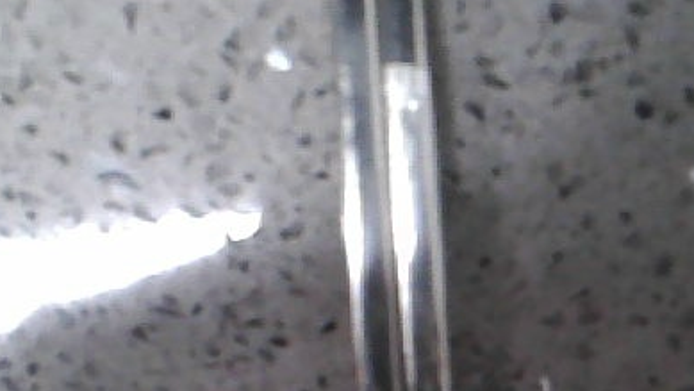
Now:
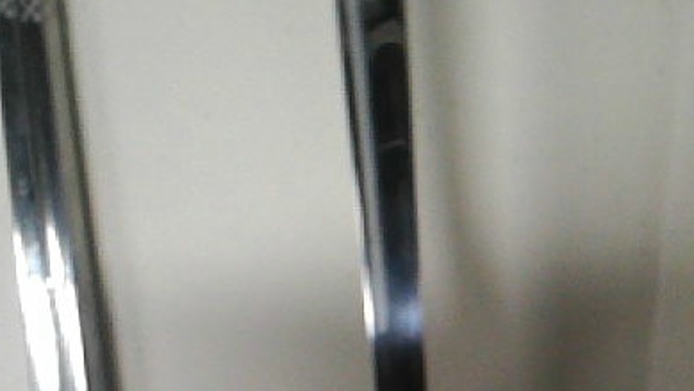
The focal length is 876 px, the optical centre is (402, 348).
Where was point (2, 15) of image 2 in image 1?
out of view
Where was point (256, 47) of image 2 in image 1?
out of view
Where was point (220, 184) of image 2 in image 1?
out of view
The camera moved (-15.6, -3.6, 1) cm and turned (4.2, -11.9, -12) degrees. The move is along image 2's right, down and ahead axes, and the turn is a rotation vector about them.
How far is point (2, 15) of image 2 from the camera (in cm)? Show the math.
In image 1: out of view, so can't triangulate
Depth ≈ 12.3 cm
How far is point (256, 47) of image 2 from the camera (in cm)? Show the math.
In image 1: out of view, so can't triangulate
Depth ≈ 11.8 cm
